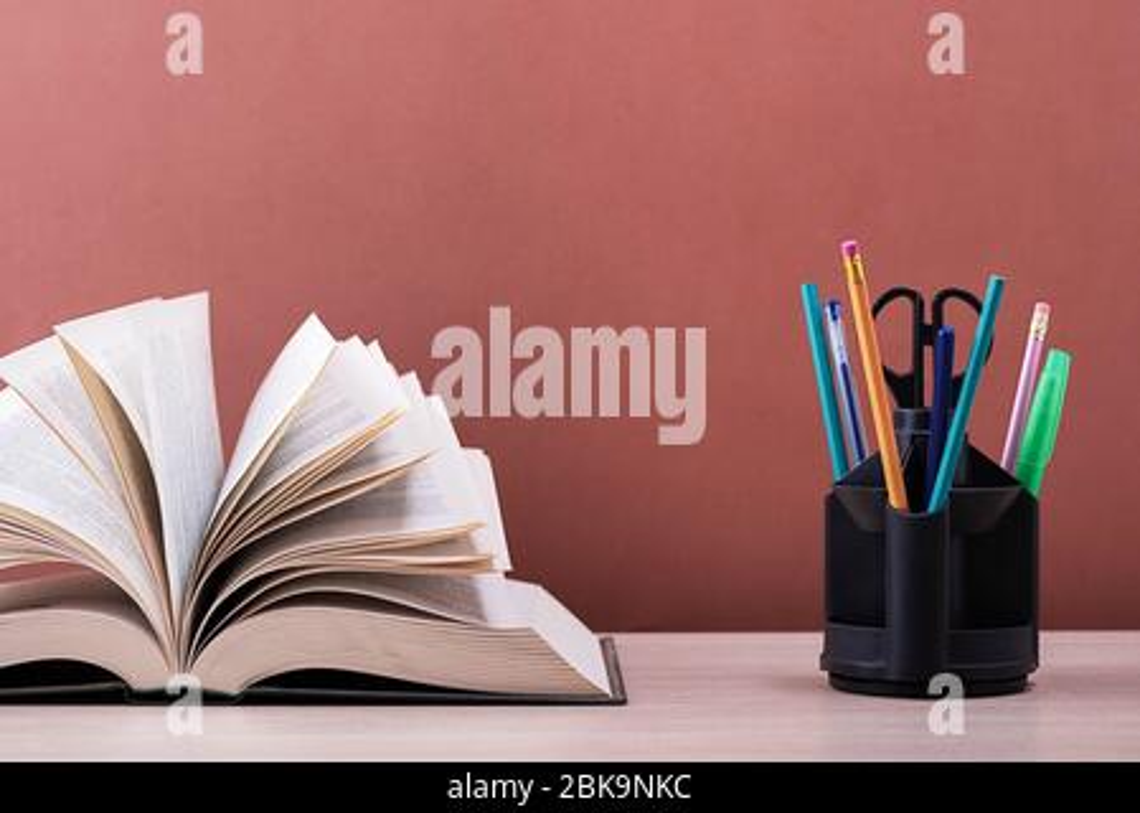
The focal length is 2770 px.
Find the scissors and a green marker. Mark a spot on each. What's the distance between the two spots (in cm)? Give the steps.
Scissors: pixel (922, 339), depth ≈ 113.3 cm
Green marker: pixel (1044, 423), depth ≈ 114.0 cm
Difference in the image plane ≈ 6.2 cm
Depth difference = 114.0 - 113.3 = 0.7 cm
Straight-line distance = sqrt(difference in the image plane^2 + depth difference^2) = sqrt(6.2^2 + 0.7^2) = 6.2 cm
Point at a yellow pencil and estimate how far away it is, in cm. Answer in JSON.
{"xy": [874, 374], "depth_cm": 110.5}
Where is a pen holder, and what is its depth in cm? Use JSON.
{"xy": [930, 583], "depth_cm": 108.7}
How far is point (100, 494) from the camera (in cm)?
109.8
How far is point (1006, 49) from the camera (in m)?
1.366
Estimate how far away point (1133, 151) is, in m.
1.367
